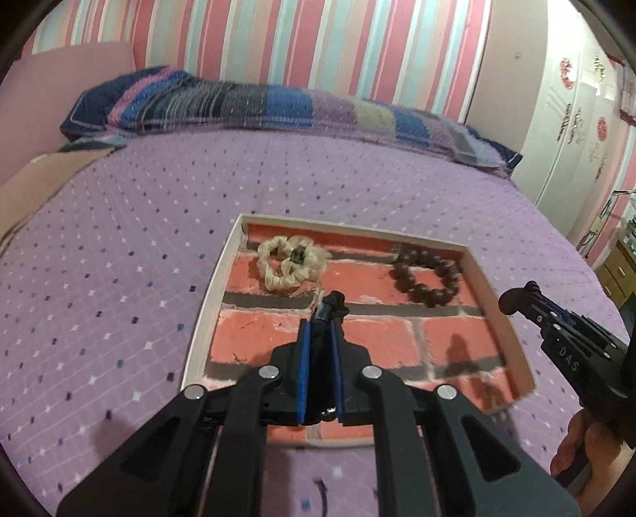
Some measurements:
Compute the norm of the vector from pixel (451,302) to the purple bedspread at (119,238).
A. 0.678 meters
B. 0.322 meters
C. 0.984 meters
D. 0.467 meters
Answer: D. 0.467 meters
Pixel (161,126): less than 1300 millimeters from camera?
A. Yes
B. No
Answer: A. Yes
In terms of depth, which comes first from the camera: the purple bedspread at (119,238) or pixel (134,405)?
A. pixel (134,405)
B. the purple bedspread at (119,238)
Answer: A. pixel (134,405)
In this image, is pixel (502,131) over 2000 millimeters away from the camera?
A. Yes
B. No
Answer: B. No
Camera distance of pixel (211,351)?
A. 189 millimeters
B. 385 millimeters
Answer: A. 189 millimeters
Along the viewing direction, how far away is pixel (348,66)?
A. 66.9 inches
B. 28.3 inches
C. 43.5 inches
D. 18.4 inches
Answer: C. 43.5 inches
